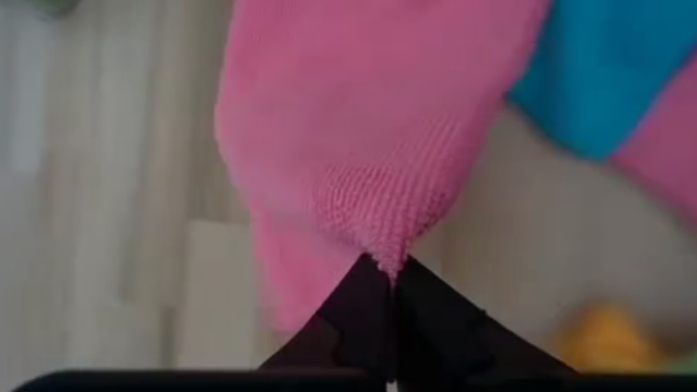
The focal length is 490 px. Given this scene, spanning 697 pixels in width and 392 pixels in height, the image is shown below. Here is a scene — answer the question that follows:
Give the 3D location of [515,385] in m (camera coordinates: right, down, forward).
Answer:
(0.016, 0.019, 0.047)

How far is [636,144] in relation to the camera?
0.215m

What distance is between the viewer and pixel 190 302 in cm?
26.4

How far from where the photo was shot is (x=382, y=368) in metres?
0.062

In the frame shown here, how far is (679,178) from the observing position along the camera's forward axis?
210 mm

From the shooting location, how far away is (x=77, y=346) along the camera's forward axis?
276 millimetres

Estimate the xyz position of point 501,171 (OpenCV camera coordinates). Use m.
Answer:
(0.075, -0.012, 0.236)

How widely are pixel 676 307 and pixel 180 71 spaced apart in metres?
0.276

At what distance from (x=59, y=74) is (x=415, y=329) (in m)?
0.282

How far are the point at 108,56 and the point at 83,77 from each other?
2.0 centimetres

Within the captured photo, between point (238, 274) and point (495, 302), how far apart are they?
133 mm

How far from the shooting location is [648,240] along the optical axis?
0.225 metres

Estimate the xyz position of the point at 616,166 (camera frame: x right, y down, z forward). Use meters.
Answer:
(0.125, -0.014, 0.224)

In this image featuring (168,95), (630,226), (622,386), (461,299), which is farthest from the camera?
(168,95)

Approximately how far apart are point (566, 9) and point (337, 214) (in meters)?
0.167

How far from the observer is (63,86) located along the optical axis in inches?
10.87

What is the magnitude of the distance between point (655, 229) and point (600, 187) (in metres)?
0.031

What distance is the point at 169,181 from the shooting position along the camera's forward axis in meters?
0.265

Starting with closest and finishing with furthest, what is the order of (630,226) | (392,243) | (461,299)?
(461,299), (392,243), (630,226)

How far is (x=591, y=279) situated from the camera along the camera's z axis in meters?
0.230

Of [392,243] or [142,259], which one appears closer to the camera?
[392,243]

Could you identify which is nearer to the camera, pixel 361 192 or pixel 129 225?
pixel 361 192

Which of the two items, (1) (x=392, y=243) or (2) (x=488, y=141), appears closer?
(1) (x=392, y=243)
